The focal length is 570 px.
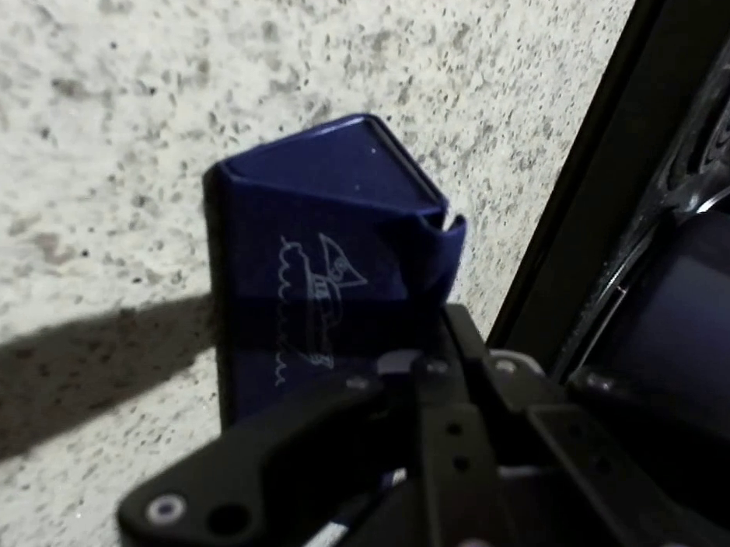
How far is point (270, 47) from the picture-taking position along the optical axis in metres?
0.152

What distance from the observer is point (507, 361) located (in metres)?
0.131

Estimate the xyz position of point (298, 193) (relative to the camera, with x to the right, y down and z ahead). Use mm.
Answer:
(-19, -22, 156)

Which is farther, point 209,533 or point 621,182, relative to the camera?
point 621,182

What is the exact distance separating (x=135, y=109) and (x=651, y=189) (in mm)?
337

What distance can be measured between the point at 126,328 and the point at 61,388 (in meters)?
0.024

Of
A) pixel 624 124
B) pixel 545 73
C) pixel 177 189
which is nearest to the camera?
pixel 177 189

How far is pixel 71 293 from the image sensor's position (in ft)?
0.477

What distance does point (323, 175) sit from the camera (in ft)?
0.537

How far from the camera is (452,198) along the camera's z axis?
28.4cm

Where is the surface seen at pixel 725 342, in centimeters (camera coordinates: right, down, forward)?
(27.4, 5.3, 45.2)

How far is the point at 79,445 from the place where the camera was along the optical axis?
17.5 cm

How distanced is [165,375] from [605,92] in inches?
12.19

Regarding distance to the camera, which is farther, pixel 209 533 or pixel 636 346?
pixel 636 346

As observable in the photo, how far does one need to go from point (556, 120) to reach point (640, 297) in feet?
0.721

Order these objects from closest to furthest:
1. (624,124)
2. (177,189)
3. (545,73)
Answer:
(177,189), (545,73), (624,124)

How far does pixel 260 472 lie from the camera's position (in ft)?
0.302

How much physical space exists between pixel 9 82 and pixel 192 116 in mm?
45

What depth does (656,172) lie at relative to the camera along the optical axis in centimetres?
35.7

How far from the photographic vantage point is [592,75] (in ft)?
1.118

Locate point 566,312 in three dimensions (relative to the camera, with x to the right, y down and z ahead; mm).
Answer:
(145, 28, 422)

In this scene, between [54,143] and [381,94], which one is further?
[381,94]

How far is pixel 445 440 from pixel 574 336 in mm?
366
